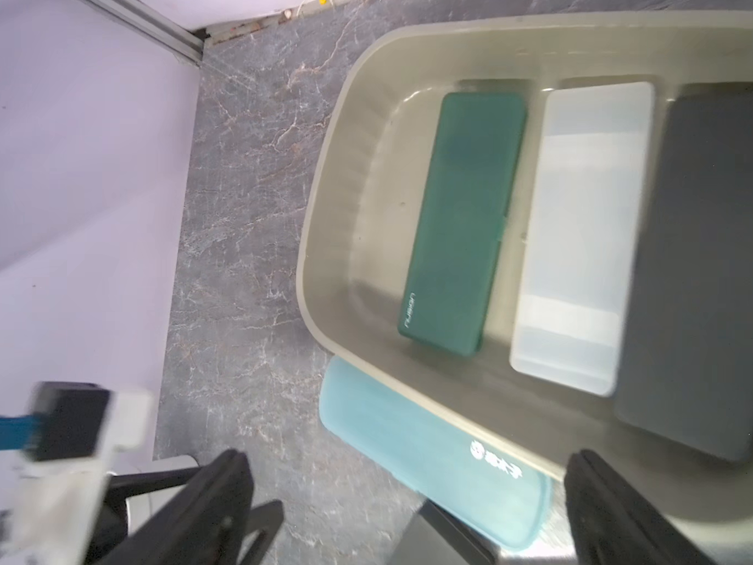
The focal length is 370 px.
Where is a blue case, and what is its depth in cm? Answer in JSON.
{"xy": [468, 477], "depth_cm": 28.7}
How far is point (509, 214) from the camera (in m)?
0.299
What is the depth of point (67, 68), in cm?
44.1
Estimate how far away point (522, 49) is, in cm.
25.7
